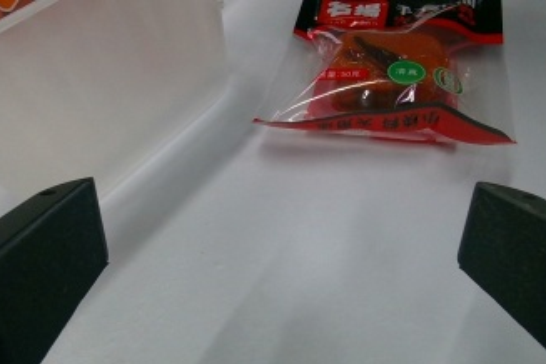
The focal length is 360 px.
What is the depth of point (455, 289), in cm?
13.5
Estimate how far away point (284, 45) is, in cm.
23.7
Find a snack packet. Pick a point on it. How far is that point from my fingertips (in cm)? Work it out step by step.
Where the fingertips would meet: at (290, 221), depth ≈ 11.2 cm
Snack packet: at (406, 82), depth ≈ 16.5 cm
Forward = object depth - fingertip depth = 16.5 - 11.2 = 5.3 cm
Right of the fingertips ≈ 5.9 cm
Down from the fingertips ≈ -6.0 cm
Total distance = √(forward² + right² + down²) = √(5.3² + 5.9² + (-6.0)²) = 9.9 cm
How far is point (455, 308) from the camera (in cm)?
13.1
